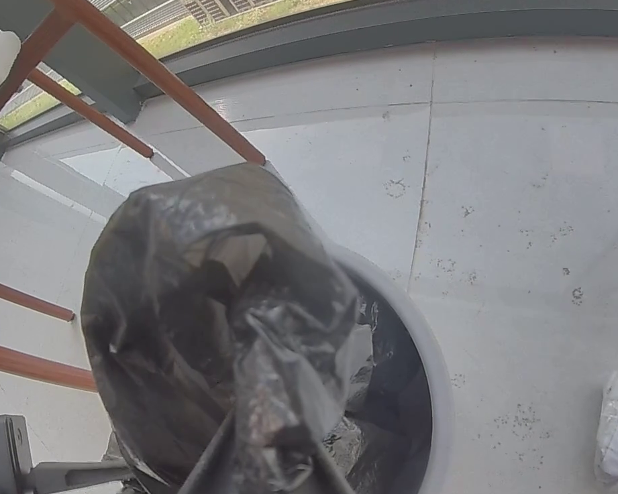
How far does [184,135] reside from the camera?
73.8 centimetres

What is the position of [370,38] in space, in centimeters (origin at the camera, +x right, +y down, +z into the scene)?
(11.8, -37.2, 56.7)

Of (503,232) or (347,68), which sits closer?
(503,232)

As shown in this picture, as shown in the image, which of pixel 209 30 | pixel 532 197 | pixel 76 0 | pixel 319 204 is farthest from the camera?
pixel 209 30

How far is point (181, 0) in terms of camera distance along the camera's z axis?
639 millimetres

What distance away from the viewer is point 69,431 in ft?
1.87

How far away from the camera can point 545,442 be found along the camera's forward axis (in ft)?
1.01

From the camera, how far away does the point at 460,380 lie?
369mm

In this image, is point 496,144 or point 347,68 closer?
point 496,144

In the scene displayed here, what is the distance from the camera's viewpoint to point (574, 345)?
1.077 feet

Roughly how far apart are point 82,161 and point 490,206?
1107 mm

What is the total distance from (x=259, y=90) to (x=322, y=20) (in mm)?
193

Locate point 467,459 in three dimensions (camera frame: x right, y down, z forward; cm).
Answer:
(17.6, 23.0, 33.4)

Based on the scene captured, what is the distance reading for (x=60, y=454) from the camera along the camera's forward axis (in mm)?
559

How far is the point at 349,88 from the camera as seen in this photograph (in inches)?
22.92

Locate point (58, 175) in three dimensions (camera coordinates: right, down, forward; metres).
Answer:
(-0.862, -0.244, 1.006)

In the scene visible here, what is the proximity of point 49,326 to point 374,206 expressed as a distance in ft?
2.66

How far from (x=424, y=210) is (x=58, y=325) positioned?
2.727 ft

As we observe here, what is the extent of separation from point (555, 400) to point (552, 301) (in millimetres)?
108

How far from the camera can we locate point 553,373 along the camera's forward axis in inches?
12.93

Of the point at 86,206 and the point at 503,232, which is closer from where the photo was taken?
the point at 503,232

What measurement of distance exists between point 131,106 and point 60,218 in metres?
0.40

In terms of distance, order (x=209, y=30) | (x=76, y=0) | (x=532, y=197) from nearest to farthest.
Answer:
(x=76, y=0), (x=532, y=197), (x=209, y=30)
